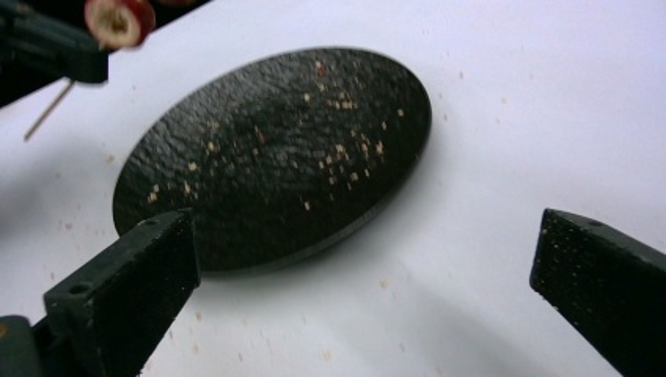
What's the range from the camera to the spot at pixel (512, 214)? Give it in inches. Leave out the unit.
6.5
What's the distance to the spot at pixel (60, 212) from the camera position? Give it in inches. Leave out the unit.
10.2
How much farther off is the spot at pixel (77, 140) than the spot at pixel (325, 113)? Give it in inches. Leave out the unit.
3.6
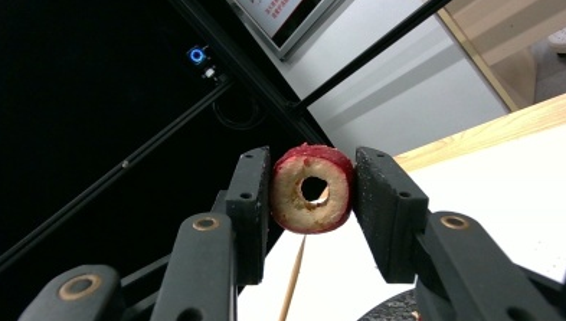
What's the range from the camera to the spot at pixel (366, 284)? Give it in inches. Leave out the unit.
12.8
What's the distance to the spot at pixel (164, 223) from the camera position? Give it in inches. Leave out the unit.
53.8
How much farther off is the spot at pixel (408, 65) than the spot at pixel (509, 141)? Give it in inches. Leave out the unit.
44.5
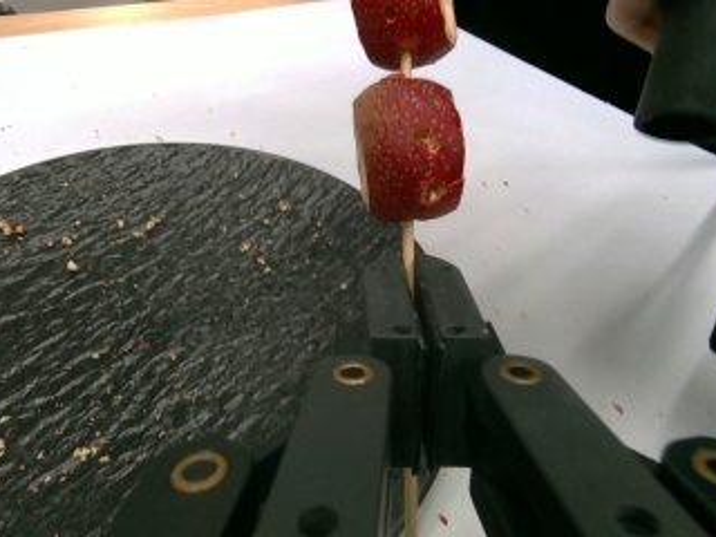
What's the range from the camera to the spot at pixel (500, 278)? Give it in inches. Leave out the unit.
9.5
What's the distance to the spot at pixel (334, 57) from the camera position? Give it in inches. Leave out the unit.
15.7
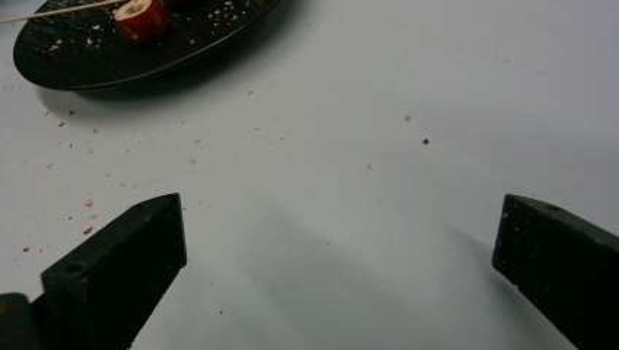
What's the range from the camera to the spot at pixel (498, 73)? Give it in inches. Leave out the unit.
5.8
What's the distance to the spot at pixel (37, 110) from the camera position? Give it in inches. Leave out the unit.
8.1
